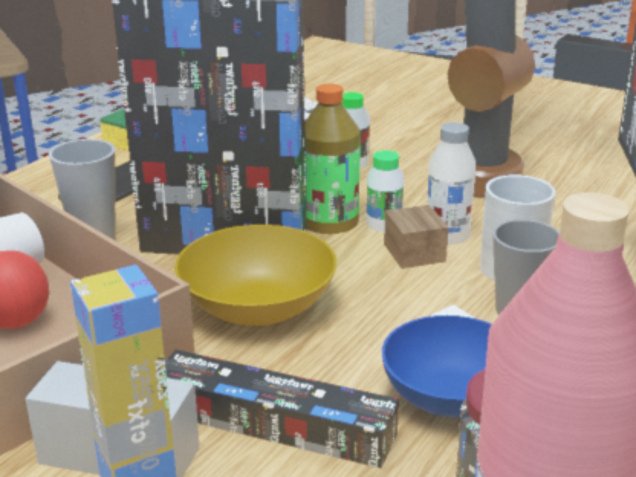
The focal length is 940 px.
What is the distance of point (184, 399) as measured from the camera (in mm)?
711

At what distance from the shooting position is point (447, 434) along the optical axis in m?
0.768

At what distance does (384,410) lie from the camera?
0.737 metres

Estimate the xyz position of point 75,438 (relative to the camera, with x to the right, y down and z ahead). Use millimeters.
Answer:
(-184, 151, 719)

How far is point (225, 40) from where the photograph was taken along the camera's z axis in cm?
91.4

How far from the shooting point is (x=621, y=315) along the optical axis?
1.445 feet

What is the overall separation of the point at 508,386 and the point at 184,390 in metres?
0.327

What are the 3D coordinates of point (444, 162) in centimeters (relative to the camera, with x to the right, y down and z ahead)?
(13.6, -8.2, 101.3)

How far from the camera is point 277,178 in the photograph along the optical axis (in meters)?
0.977

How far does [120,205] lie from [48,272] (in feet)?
0.561

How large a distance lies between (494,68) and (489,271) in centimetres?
25.0

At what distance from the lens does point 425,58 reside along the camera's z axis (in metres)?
1.652

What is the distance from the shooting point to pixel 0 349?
2.876 feet

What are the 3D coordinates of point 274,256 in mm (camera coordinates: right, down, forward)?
(-46, 18, 987)

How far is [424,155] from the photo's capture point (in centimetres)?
127.6
